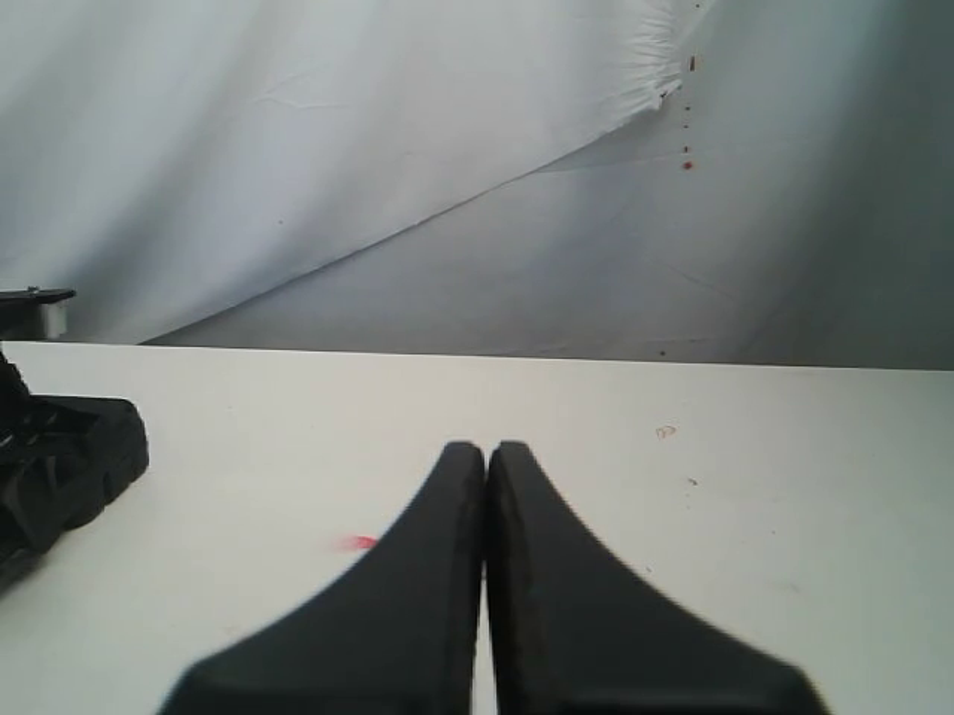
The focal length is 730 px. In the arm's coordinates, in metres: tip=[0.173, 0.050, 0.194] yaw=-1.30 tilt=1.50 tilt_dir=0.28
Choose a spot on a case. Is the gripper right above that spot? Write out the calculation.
Case: at (67, 455)
Going straight down, the gripper lands: below the image
Error right in the image ≈ -0.257 m
Error up in the image ≈ 0.290 m
Image right, in the arm's axes = (cos(yaw), sin(yaw)) = (cos(-1.30), sin(-1.30)) = (0.267, -0.964)
Image up, in the arm's axes = (-sin(yaw), cos(yaw)) = (0.964, 0.267)
Move = error right × image right + error up × image up = -0.257 × (0.267, -0.964) + 0.290 × (0.964, 0.267) = (0.211, 0.325) m
Goal = tip + move = (0.173, 0.050) + (0.211, 0.325) = (0.384, 0.375) m
Distance to move = √(0.211² + 0.325²) = 0.387 m
Lined up (within 0.02 m)? 0.387 ≥ 0.02, so no
